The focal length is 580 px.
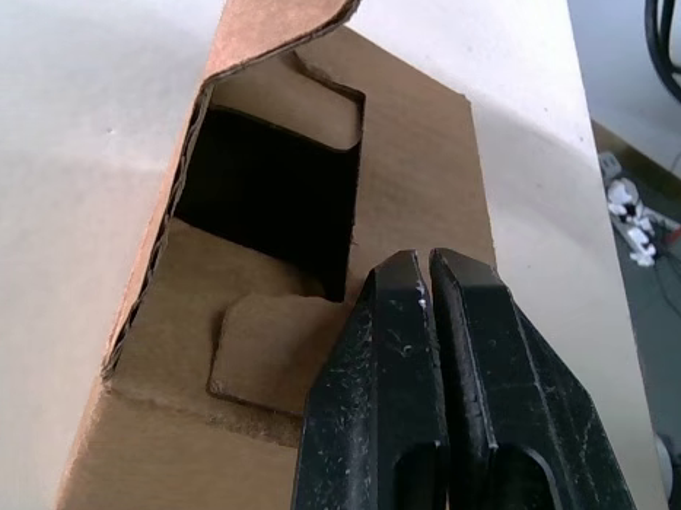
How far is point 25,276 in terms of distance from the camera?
144 millimetres

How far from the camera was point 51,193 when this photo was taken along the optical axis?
16.0 cm

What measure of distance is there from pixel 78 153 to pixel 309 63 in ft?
0.27

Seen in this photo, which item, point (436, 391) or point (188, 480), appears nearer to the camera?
point (436, 391)

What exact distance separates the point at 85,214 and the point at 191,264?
0.269 ft

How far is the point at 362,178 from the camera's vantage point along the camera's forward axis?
0.12m

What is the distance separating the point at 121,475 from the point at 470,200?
0.306ft

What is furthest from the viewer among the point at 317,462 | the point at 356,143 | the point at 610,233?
the point at 610,233

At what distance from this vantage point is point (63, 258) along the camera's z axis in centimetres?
15.1

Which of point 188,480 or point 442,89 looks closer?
point 188,480

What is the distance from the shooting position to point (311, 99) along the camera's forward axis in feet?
0.42

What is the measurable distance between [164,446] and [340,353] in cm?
3.9

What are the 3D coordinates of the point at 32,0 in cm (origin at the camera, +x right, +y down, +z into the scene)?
(-10.6, -8.8, 19.7)

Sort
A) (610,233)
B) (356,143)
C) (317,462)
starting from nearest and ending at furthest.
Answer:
(317,462)
(356,143)
(610,233)

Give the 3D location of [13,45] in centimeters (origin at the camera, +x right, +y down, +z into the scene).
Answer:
(-10.4, -6.7, 18.3)

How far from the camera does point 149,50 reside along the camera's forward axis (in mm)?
210

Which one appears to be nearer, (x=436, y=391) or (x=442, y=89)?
(x=436, y=391)

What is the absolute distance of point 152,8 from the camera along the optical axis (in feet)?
0.73

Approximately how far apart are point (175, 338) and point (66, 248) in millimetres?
81

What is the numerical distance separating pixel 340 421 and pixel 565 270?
8.51 inches

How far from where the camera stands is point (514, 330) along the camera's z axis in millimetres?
69

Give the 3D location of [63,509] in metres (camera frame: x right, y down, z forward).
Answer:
(-0.053, 0.049, 0.115)

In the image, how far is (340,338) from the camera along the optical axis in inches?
2.88
